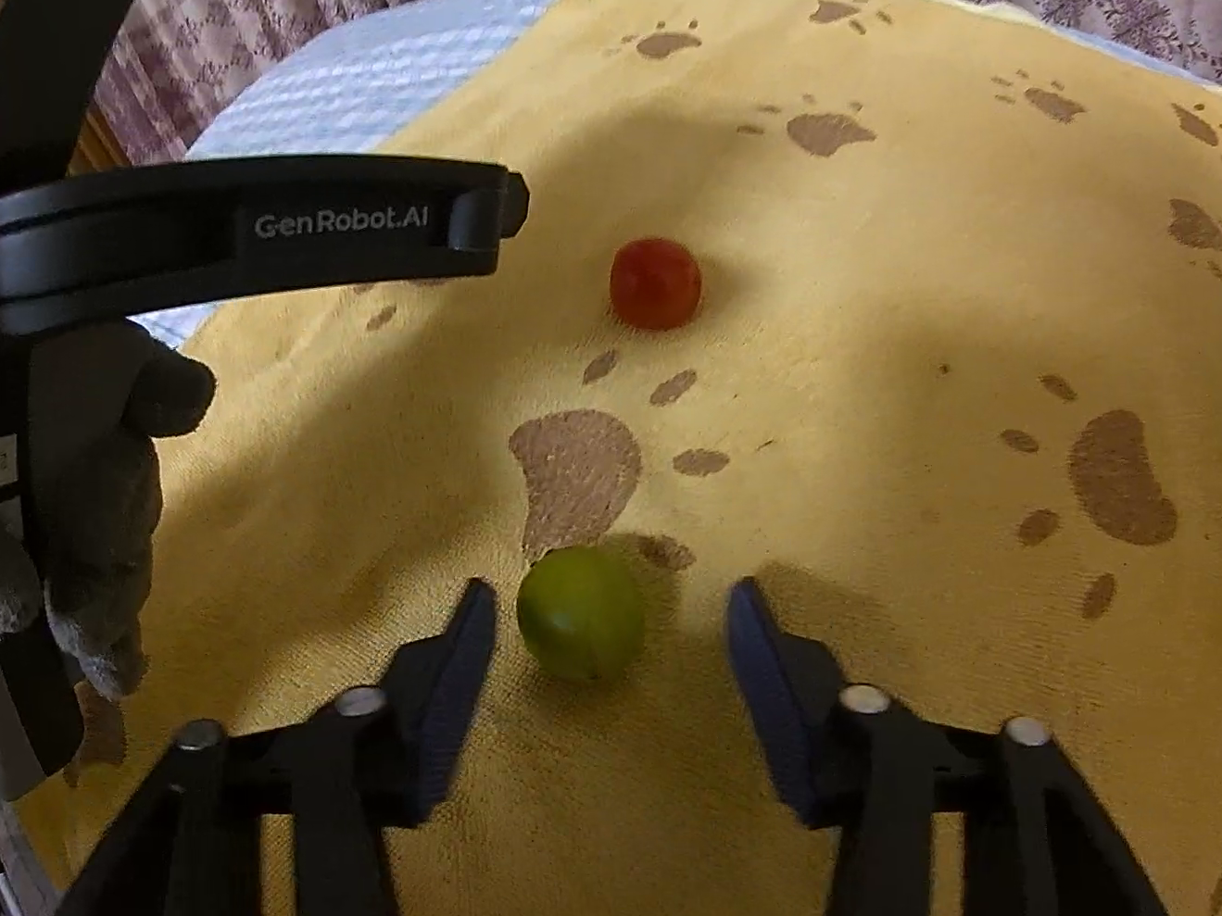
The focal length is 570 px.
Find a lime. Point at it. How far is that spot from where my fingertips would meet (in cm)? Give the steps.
Where the fingertips would meet: at (611, 606), depth ~ 12.9 cm
Lime: at (583, 609), depth ~ 11.2 cm
Ahead = object depth - fingertip depth = 11.2 - 12.9 = -1.7 cm
Right of the fingertips ~ -0.6 cm
Down from the fingertips ~ -0.4 cm
Total distance = sqrt(ahead**2 + right**2 + down**2) = sqrt((-1.7)**2 + (-0.6)**2 + (-0.4)**2) = 1.8 cm
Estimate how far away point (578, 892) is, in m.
0.093
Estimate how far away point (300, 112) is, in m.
0.410
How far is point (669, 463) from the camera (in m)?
0.146
